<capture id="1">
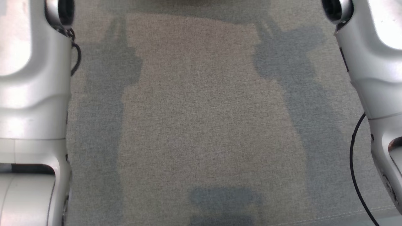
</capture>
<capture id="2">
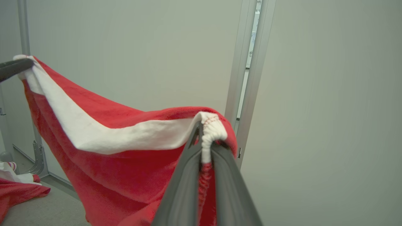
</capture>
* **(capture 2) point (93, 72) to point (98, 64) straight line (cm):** 4
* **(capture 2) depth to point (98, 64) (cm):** 55
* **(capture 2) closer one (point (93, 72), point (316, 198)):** point (316, 198)
